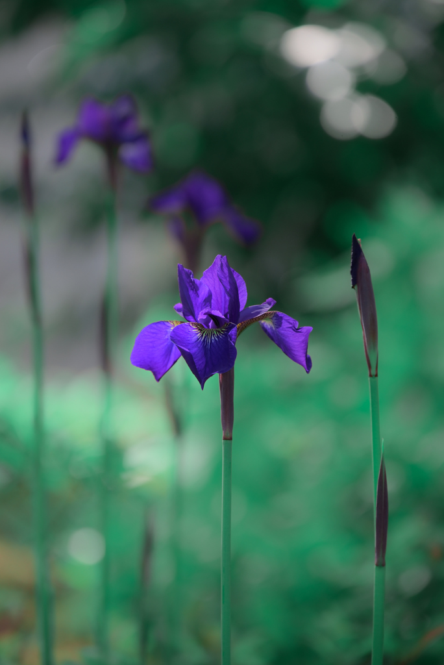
Along the camera's viewing axis, the iris petal at (206, 349) is 25.6 cm out.
Along the camera's viewing axis, the dark bud sheath at (365, 305) is 28.1 cm out.
Along the camera's viewing axis, the purple iris flower at (215, 326) is 26.9 cm out.
Along the camera's viewing axis, the upright petal at (229, 289) is 26.2 cm out.
To fit around the iris petal at (206, 349), the fingers should spread 2.7 cm.
At full length, the purple iris flower at (215, 326) measures close to 7.3 cm.
Taking its longest dimension, the dark bud sheath at (365, 305) measures about 6.2 cm.
